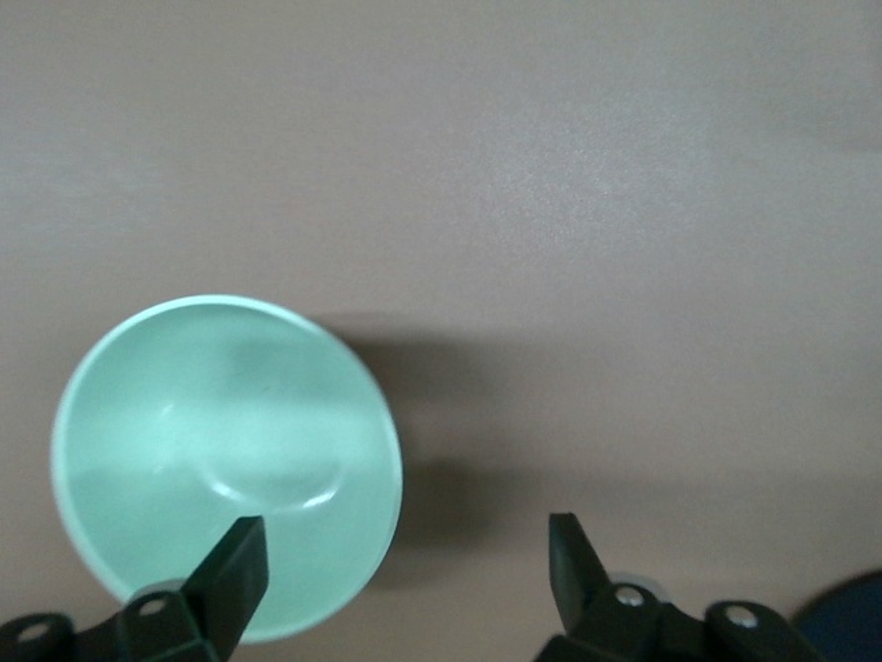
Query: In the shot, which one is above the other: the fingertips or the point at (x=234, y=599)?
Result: the fingertips
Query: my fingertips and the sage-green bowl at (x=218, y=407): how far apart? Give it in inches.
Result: 5.2 inches
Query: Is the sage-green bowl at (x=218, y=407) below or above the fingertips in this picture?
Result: above
